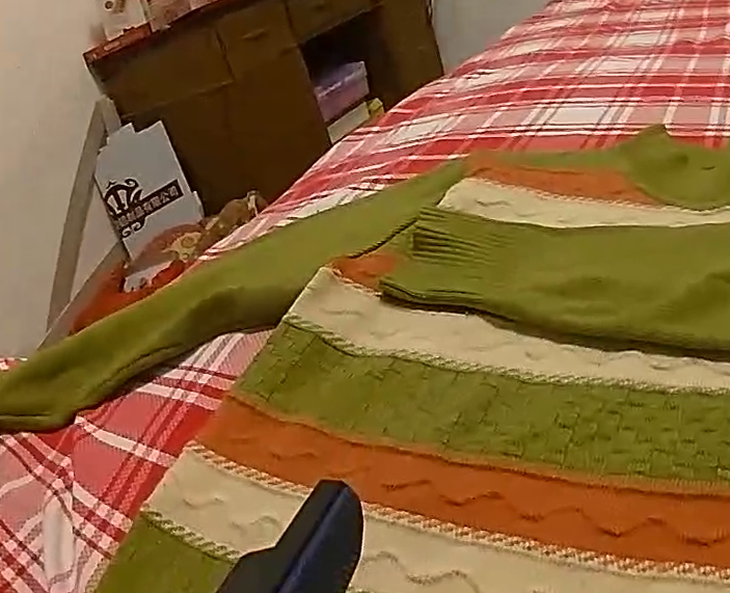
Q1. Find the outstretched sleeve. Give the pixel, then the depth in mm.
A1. 219,299, 397 millimeters

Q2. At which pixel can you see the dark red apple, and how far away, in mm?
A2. I can't answer that: there isn't a dark red apple in the photo.

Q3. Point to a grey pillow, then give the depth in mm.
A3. I can't find the grey pillow in this picture.

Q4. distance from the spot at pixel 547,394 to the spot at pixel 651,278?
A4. ~87 millimeters

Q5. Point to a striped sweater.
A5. 655,487

